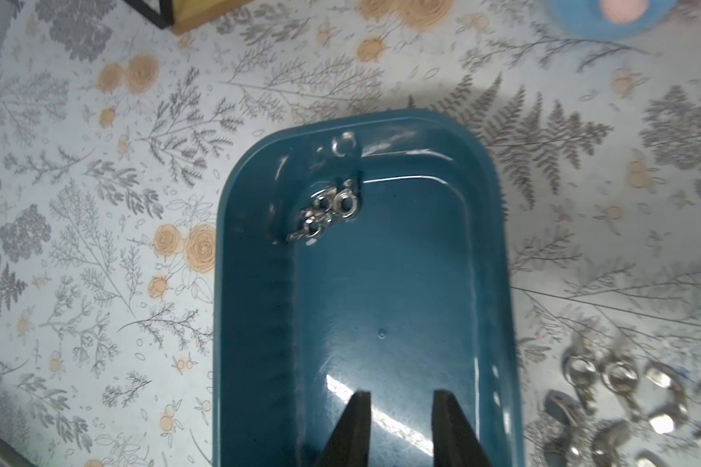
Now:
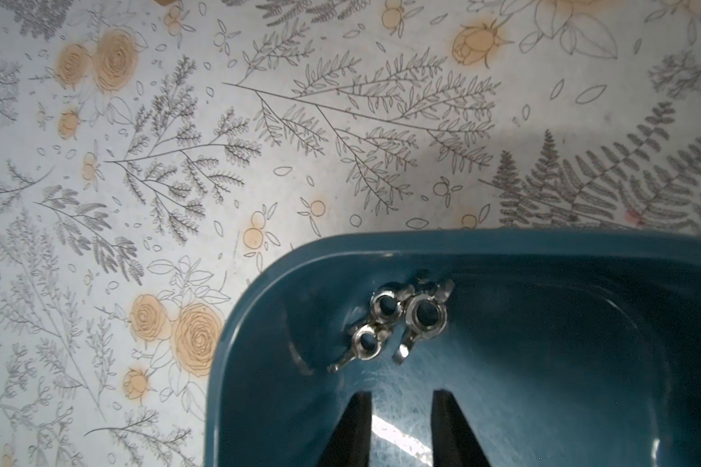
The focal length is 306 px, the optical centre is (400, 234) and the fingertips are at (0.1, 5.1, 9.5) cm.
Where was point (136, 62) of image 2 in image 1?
[157, 72]
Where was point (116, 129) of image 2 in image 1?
[143, 117]
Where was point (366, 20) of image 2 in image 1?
[308, 39]
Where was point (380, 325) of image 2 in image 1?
[319, 216]
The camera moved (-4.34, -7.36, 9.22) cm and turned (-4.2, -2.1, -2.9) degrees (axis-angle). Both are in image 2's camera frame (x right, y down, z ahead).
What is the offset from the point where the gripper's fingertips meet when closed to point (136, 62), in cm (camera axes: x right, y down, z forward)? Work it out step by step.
Same point in image 1: (157, 72)
Lens distortion: small
Corrected for the turn = (157, 72) rotated by (4.2, 2.1, 2.9) degrees = (174, 35)
Parallax in x = 174 - 136 = 38 px
Pixels from centre = 174 - 400 = -226 px
Depth = (focal length × move right - pixels from centre × move ahead) / parallax = (306 × (-4.34) - (-226) × 9.22) / 38 = (-1328.04 - (-2083.72)) / 38 = 755.68 / 38 = 19.9 cm
Right of the camera ≈ -17.3 cm
Down from the camera ≈ -10.5 cm
Offset = (right, down, depth) - fingertips = (-17.3, -10.5, 19.9) - (0.1, 5.1, 9.5) = (-17.4, -15.6, 10.4) cm
Between the fingers? no
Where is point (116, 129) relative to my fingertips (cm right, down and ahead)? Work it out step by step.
Same point in image 1: (143, 117)
Lens distortion: small, but non-square pixels can throw off triangulation
Estimated depth ≈ 20.0 cm
Right of the camera ≈ -18.6 cm
Down from the camera ≈ -6.4 cm
Offset = (right, down, depth) - fingertips = (-18.6, -6.4, 20.0) - (0.1, 5.1, 9.5) = (-18.7, -11.5, 10.5) cm
Between the fingers? no
